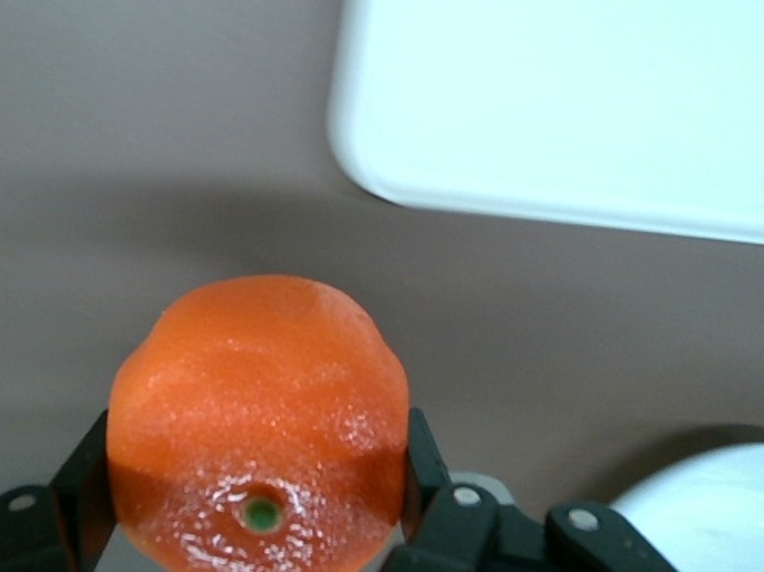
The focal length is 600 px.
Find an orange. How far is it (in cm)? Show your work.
Pixel: (257, 439)
Endpoints: (109, 423), (405, 423)
Size in pixels = 405 - 109 = 296 px
Real size ≈ 6.6 cm
Depth = focal length × real size / size in pixels = 600 × 6.6 / 296 = 13.4 cm
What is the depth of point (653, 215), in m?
0.310
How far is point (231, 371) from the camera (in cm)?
12.7
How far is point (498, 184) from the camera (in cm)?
29.1
